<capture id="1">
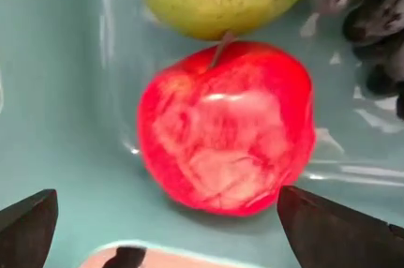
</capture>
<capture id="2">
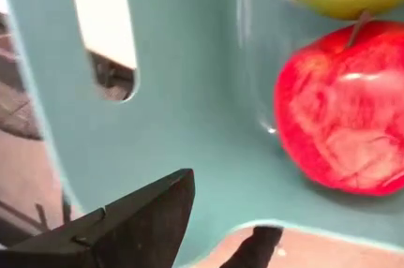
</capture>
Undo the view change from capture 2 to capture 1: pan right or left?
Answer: left
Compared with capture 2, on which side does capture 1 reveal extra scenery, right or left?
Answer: right
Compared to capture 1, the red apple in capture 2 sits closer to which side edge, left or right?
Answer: right
